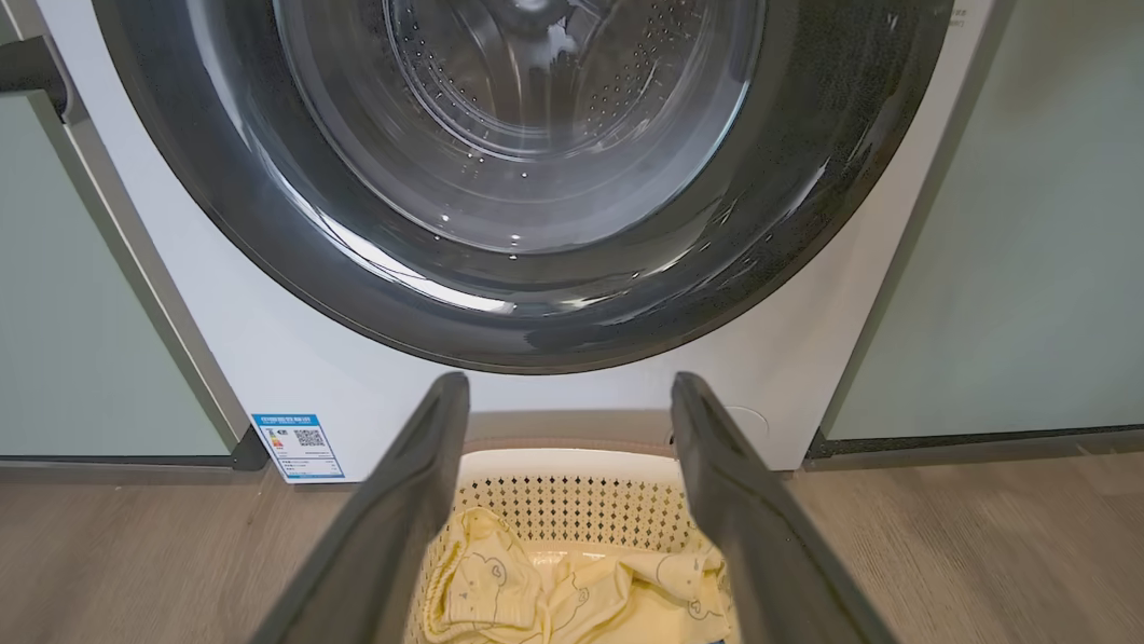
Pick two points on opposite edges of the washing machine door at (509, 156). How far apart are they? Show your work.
Real size ≈ 46.5 cm
Endpoints: (163, 156), (893, 156)
Apparent size = 893 − 163 = 730 px
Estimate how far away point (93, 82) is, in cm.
33.2
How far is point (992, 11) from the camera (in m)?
0.32
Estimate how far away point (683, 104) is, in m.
0.35
